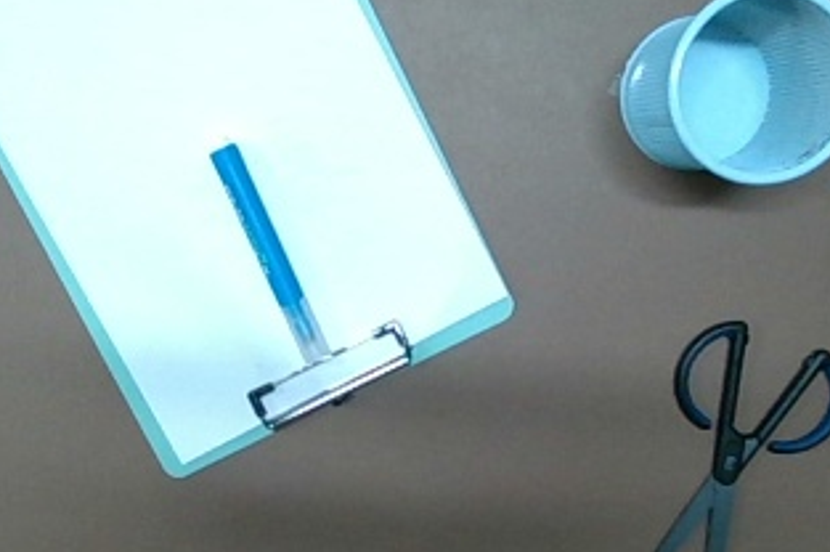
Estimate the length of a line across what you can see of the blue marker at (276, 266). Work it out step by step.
Physical size ≈ 12.7 cm
Opposite edges: (223, 150), (319, 360)
Apparent size = √((319 - 223)² + (360 - 150)²) = 231 px
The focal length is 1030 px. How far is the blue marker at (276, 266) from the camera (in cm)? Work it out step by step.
Distance = focal length × physical size / apparent size = 1030 × 12.7 / 231 = 56.6 cm
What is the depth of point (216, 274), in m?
0.576
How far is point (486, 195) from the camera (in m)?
0.567
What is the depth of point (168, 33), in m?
0.556
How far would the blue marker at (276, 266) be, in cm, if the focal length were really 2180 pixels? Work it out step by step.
Distance = focal length × physical size / apparent size = 2180 × 12.7 / 231 = 119.9 cm
